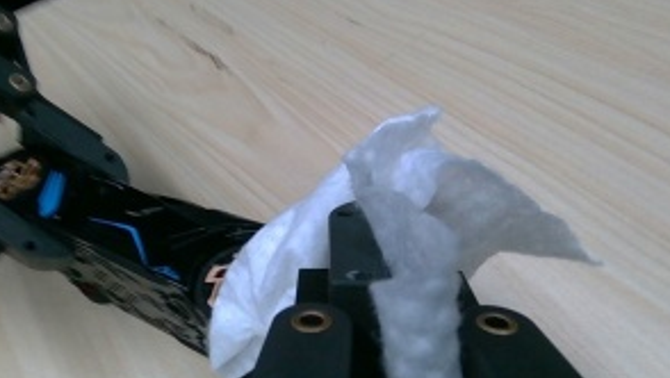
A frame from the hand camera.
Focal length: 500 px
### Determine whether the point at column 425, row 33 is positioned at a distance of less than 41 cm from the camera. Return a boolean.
True

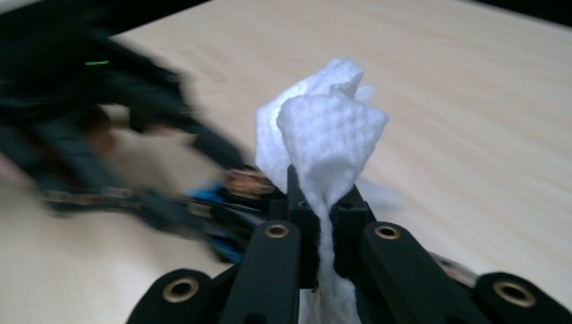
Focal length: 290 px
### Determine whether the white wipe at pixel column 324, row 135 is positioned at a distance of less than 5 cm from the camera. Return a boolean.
False

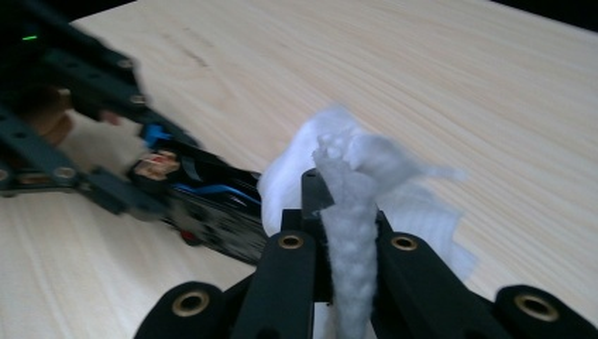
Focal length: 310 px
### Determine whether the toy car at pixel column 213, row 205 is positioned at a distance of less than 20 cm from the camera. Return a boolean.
True

